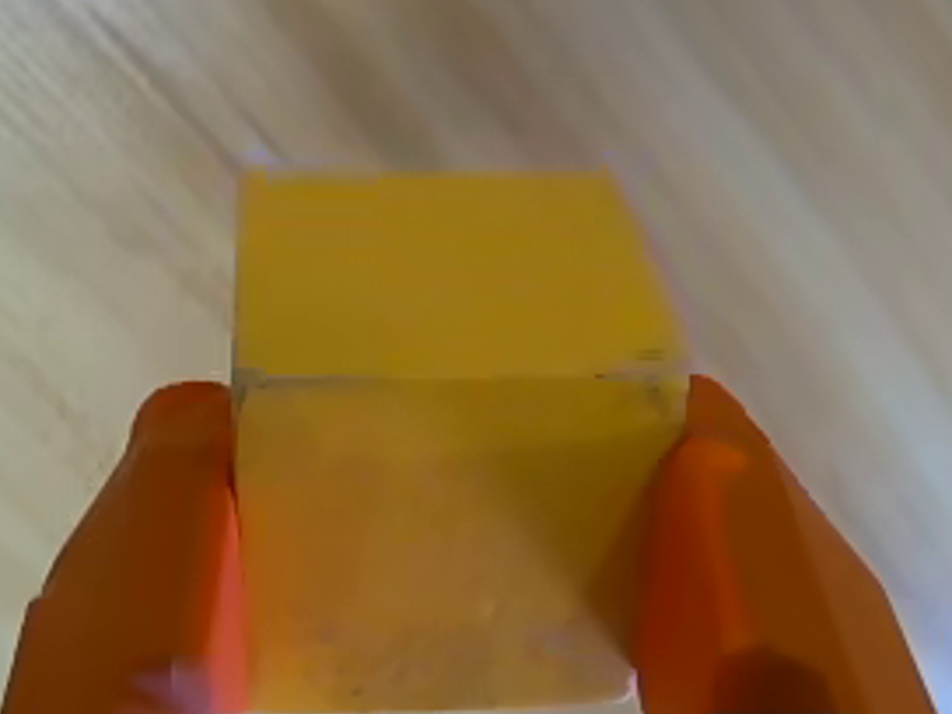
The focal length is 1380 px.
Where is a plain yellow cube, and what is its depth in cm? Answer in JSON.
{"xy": [449, 372], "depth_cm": 12.3}
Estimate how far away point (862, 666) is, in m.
0.10
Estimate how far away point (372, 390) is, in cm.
12.2
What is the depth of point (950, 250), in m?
0.22
